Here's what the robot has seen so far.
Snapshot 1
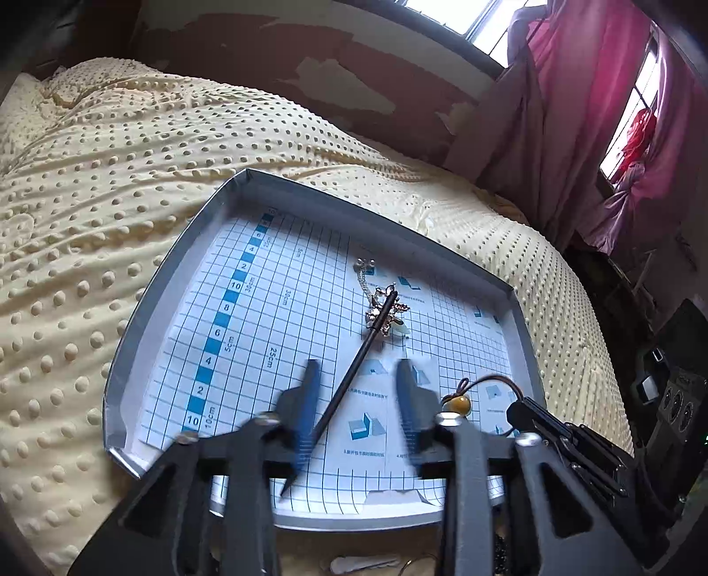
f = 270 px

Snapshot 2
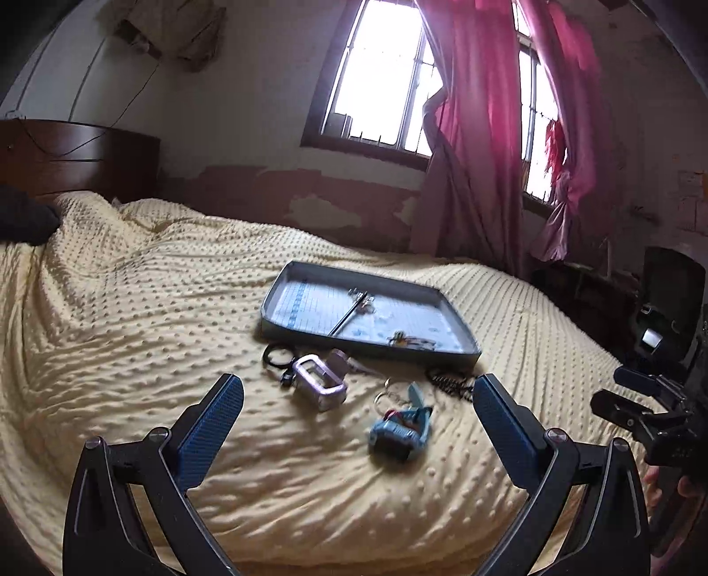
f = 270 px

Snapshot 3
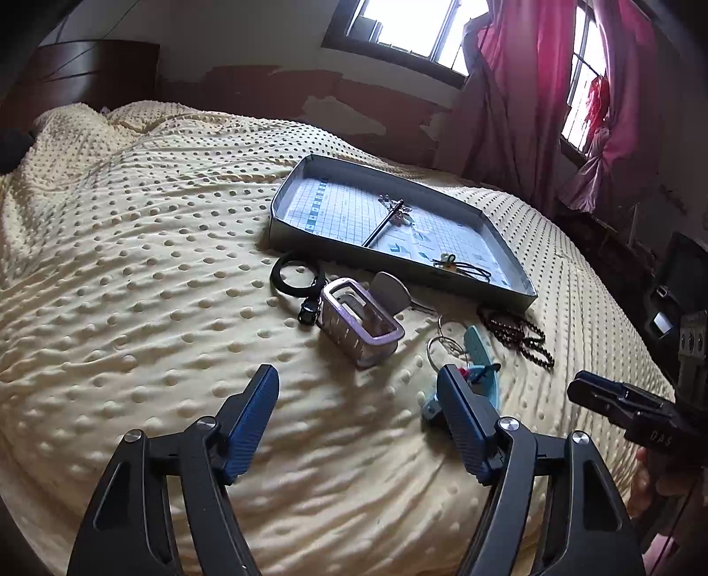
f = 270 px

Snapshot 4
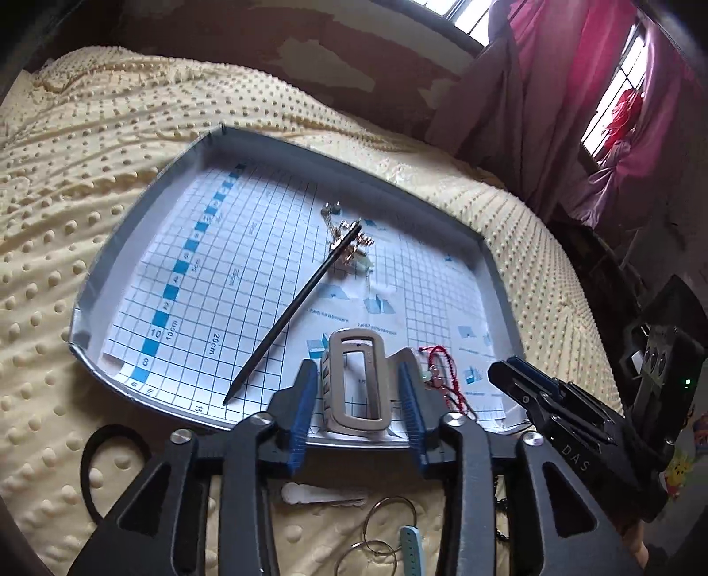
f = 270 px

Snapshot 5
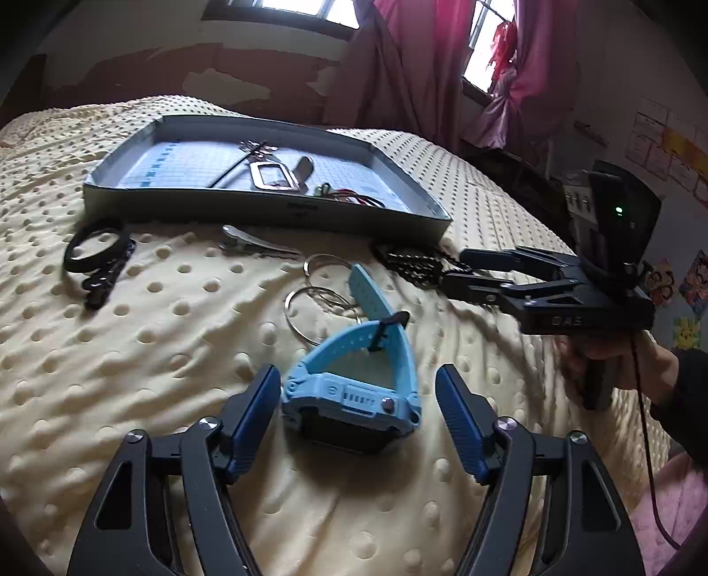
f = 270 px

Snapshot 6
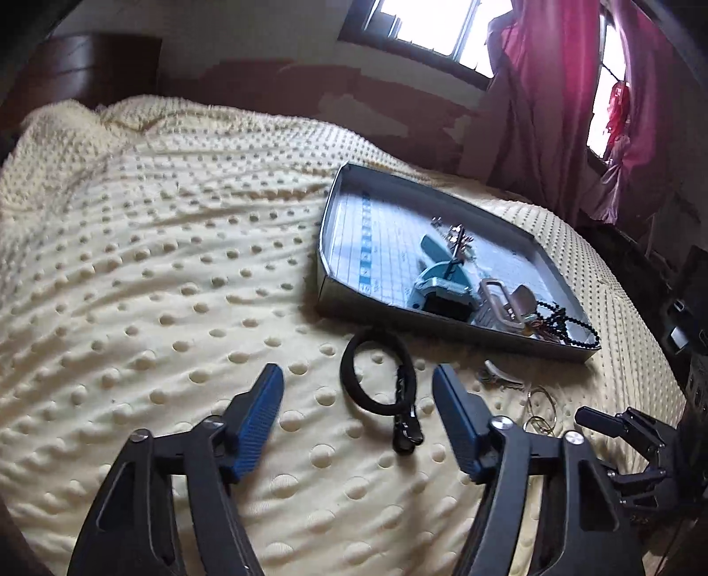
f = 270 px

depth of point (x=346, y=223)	0.277 meters
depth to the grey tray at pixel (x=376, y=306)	0.172 meters
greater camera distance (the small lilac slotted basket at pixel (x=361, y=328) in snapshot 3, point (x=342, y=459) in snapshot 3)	the small lilac slotted basket at pixel (x=361, y=328) in snapshot 3
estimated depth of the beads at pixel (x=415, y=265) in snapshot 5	0.218 meters
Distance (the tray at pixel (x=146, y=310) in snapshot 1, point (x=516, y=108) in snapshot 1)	1.099 meters
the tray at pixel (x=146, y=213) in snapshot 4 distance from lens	0.141 meters
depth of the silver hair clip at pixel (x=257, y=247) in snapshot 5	0.166 meters
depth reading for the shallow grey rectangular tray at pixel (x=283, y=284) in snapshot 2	0.513 meters
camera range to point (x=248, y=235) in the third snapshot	0.255 meters
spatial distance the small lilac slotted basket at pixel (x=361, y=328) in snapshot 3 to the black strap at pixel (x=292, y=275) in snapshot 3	0.086 meters
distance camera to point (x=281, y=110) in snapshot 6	0.895 meters
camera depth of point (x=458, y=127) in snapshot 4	0.773 meters
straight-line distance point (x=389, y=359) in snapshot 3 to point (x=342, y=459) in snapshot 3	0.079 meters
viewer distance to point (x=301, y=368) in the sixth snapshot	0.134 meters
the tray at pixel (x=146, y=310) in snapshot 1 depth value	0.121 meters
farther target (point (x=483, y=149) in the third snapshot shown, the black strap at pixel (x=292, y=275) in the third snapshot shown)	point (x=483, y=149) in the third snapshot shown
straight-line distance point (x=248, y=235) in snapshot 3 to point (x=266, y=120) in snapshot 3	0.529 meters
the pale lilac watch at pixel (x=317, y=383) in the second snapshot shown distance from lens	0.264 meters
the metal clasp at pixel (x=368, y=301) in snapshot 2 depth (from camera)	0.533 meters
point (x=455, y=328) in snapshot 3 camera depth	0.259 meters
